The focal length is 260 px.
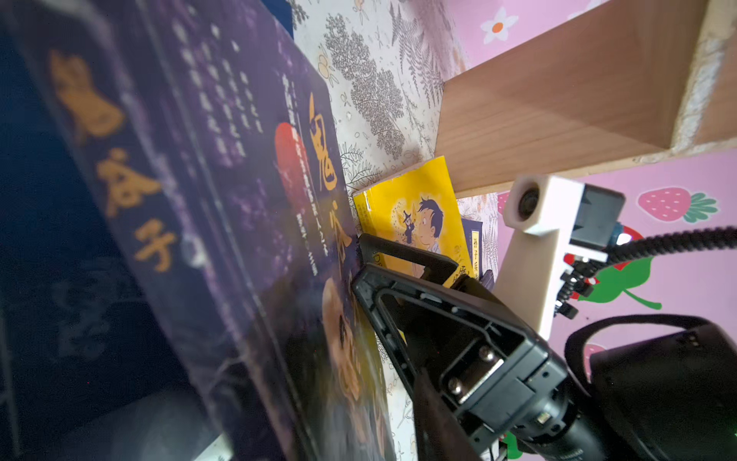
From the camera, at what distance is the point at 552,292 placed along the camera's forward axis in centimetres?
13.3

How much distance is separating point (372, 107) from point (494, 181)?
158 millimetres

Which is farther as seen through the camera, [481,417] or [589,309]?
[589,309]

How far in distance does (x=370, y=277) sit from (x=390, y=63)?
0.254 meters

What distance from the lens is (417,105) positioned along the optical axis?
328mm

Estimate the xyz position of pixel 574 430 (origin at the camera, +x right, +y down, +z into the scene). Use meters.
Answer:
(0.129, 0.104, 0.153)

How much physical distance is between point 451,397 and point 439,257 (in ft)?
0.307

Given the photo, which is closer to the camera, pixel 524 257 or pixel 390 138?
pixel 524 257

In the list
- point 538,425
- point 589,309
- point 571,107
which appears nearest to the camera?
point 538,425

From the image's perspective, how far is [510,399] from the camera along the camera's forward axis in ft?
0.397

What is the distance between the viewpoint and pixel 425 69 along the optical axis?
0.356 metres

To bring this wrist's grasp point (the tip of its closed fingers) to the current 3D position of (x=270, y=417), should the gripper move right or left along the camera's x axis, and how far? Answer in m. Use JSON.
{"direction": "left", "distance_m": 0.022}

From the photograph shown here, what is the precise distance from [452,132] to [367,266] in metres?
0.303

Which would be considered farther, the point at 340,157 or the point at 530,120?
the point at 530,120

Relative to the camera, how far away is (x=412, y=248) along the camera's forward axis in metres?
0.193

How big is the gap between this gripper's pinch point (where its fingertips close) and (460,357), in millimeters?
59

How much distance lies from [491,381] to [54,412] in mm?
163

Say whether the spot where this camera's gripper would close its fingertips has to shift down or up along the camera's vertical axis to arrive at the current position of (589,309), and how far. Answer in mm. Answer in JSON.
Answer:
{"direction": "down", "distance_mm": 75}

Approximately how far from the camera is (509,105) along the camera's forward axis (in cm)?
31.5

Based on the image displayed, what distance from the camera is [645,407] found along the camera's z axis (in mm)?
130

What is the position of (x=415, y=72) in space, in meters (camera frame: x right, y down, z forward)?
(0.073, -0.204, 0.329)

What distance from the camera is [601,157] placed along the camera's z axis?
233 millimetres

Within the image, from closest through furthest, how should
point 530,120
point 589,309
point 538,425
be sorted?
point 538,425 → point 530,120 → point 589,309

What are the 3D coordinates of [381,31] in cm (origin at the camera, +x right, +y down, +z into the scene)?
(2.5, -20.8, 27.3)

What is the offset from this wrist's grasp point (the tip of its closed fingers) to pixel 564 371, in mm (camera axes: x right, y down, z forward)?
(98, 5, 26)

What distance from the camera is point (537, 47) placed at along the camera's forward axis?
320 millimetres

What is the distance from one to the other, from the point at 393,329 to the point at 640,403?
0.437 ft
